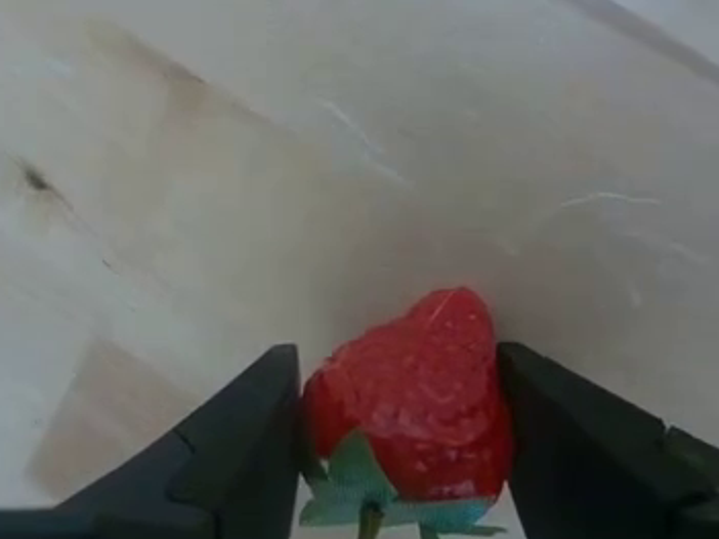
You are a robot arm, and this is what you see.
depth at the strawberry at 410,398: 90 mm
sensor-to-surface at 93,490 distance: 62 mm
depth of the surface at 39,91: 119 mm
